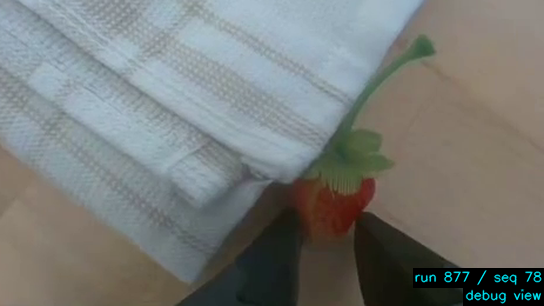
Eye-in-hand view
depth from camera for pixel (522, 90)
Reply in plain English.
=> The picture puts pixel (522, 90) at a depth of 12.5 centimeters.
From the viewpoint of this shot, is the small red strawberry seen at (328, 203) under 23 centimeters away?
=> yes
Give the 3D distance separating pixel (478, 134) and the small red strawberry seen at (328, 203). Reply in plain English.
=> Measured point to point, pixel (478, 134) and the small red strawberry seen at (328, 203) are 5.7 centimeters apart.
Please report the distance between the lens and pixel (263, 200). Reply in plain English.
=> In this image, the depth of pixel (263, 200) is roughly 10.7 centimeters.
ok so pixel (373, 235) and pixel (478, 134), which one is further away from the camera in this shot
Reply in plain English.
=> Checking pixel (373, 235) against pixel (478, 134), the farther from the camera turns out to be pixel (478, 134).
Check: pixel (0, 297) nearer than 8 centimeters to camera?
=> no
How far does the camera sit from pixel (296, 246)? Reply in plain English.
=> Pixel (296, 246) appears at a camera distance of 9.2 centimeters.
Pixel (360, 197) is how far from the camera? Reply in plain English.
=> Seen from the camera, pixel (360, 197) lies at a depth of 10.5 centimeters.
